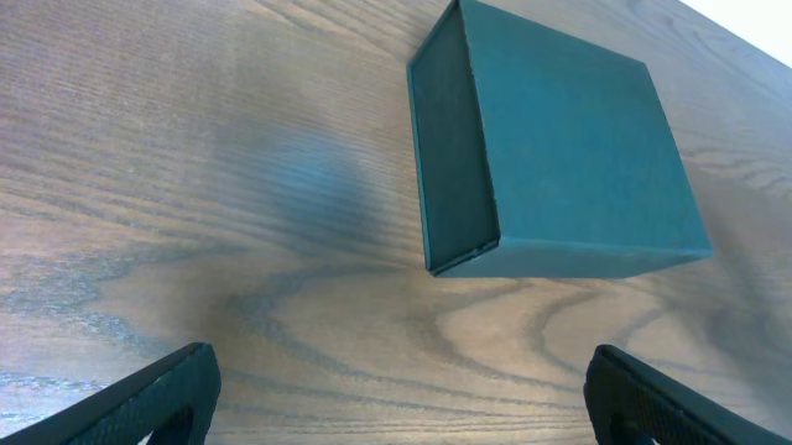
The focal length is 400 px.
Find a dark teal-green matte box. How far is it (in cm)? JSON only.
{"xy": [557, 195], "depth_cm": 24.7}
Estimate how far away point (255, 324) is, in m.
0.229
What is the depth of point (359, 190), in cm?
28.5
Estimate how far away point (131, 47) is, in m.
0.248
